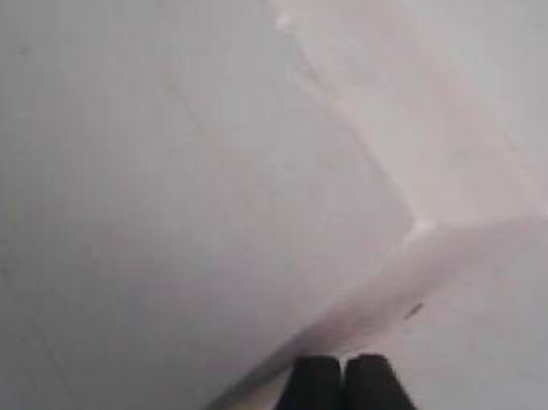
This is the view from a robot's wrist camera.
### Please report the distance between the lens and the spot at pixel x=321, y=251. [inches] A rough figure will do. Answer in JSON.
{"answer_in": 4}

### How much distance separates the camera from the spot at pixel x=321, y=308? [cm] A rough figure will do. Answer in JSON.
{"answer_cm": 11}

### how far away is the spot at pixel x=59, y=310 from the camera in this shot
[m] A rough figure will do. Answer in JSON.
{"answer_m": 0.13}

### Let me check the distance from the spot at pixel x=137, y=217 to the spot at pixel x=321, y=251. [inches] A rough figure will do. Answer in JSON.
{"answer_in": 1}

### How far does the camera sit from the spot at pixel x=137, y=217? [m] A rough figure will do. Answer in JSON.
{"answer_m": 0.12}

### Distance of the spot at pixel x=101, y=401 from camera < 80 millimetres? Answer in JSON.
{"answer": false}

